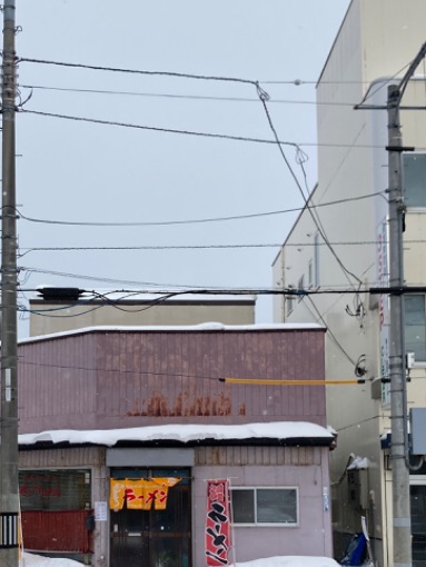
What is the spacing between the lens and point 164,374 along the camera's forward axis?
906 inches

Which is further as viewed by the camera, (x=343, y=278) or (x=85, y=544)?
(x=343, y=278)

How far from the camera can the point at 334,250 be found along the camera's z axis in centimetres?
2850

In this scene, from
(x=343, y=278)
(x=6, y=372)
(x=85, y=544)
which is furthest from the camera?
(x=343, y=278)

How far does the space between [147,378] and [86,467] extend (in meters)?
2.78

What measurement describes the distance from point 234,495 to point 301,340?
433 cm

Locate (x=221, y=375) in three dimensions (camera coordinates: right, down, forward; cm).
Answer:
(23, 235, 2299)

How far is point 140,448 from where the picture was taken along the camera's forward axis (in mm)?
21736

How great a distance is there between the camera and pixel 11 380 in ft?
57.0

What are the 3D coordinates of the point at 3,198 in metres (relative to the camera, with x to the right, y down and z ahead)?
(-4.27, -1.72, 18.40)

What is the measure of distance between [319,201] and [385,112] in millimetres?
7514

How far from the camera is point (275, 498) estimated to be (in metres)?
21.9

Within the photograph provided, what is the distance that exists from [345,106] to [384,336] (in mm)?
7700

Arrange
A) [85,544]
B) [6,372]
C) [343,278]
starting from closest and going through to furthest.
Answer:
1. [6,372]
2. [85,544]
3. [343,278]

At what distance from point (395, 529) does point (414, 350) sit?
6.02 metres

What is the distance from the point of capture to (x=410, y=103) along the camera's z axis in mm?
24060

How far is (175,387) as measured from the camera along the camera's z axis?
2292 centimetres

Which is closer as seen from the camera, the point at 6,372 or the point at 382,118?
the point at 6,372

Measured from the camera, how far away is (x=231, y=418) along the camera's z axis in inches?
896

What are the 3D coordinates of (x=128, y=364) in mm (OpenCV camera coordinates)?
(-2173, 2074, 22993)

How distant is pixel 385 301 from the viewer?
73.0 feet

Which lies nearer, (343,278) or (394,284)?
(394,284)

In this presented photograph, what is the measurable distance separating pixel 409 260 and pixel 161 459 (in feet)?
25.9
